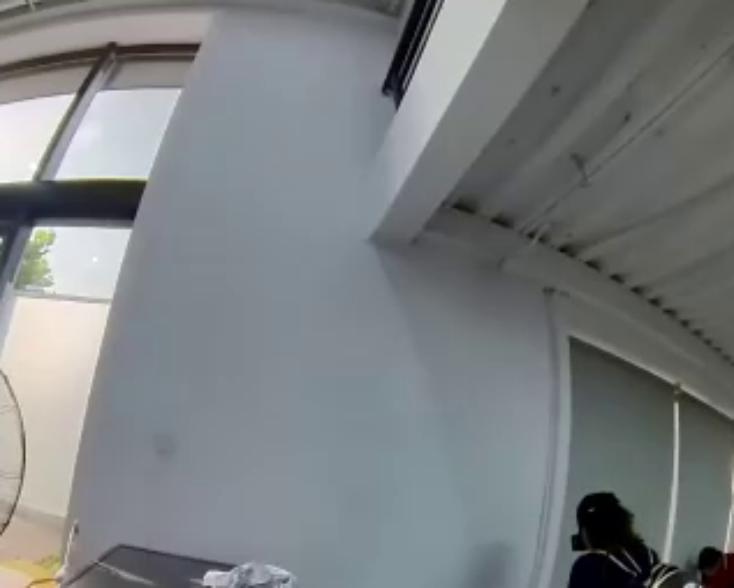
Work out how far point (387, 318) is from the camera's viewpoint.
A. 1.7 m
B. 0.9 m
A
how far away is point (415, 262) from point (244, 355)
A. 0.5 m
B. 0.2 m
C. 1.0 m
C
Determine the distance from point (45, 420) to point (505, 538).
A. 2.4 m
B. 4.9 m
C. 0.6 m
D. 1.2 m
A
